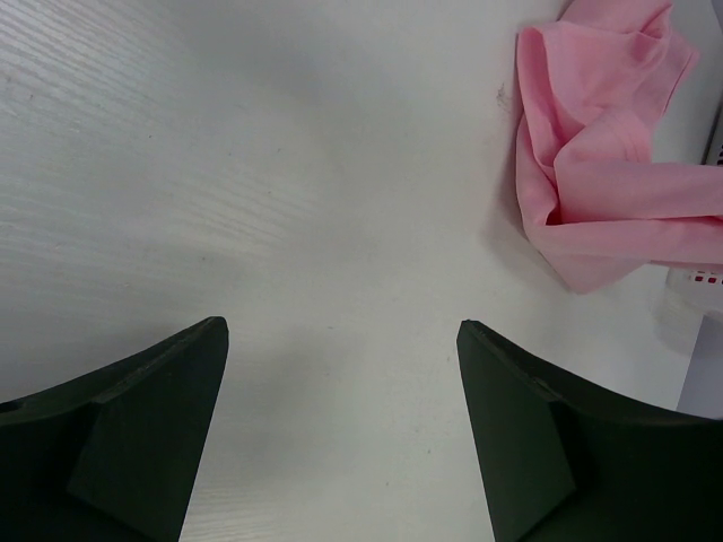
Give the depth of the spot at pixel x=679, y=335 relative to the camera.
24.3 inches from the camera.

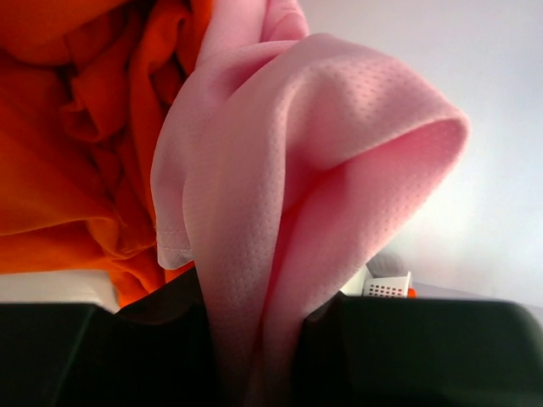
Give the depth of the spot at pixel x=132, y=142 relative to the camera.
5.0 inches from the camera.

